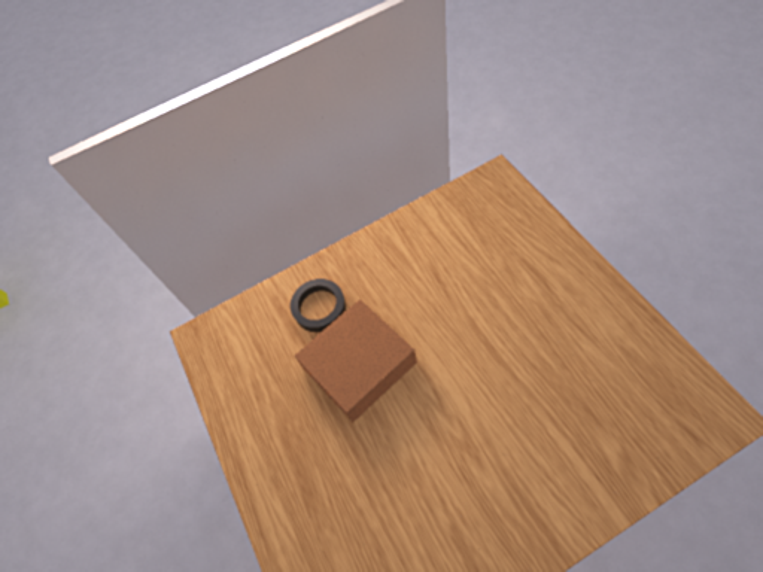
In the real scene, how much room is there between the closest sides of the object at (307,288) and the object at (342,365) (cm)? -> 2.2 cm
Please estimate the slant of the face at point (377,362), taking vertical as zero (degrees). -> 90 degrees
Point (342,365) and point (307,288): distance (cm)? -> 20.3 cm
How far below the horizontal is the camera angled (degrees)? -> 59 degrees
